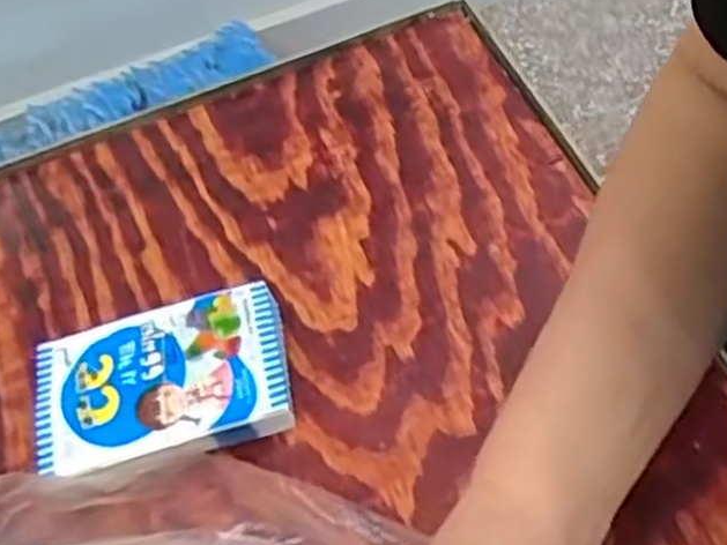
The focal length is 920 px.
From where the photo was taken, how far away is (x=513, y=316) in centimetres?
44.1

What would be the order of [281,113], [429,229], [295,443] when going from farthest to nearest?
[281,113] > [429,229] > [295,443]

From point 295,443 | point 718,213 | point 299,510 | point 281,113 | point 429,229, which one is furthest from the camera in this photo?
point 281,113

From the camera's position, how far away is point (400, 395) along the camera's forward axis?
43.1 centimetres

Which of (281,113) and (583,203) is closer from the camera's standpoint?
(583,203)

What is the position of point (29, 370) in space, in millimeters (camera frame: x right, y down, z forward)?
(-157, 44, 476)

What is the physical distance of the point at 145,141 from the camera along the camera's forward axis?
54.1 centimetres

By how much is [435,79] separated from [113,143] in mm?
186

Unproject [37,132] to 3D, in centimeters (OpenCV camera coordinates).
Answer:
(-39.3, -17.4, 117.0)

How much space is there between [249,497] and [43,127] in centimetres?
90.6

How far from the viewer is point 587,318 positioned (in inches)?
12.38

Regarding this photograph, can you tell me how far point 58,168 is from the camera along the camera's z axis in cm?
53.7

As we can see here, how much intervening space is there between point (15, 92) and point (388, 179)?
883mm

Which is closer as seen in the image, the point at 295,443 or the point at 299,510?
the point at 299,510

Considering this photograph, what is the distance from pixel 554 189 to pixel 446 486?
16.6 cm

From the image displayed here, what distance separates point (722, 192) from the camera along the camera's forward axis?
0.335 meters

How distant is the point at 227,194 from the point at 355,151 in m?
0.073

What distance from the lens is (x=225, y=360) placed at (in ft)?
1.410

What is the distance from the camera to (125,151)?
53.9cm

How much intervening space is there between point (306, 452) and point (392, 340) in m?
0.064

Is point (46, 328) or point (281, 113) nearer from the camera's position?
point (46, 328)

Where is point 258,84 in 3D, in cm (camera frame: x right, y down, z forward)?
(-6.2, -11.2, 55.1)

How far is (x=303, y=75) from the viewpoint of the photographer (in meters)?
0.554
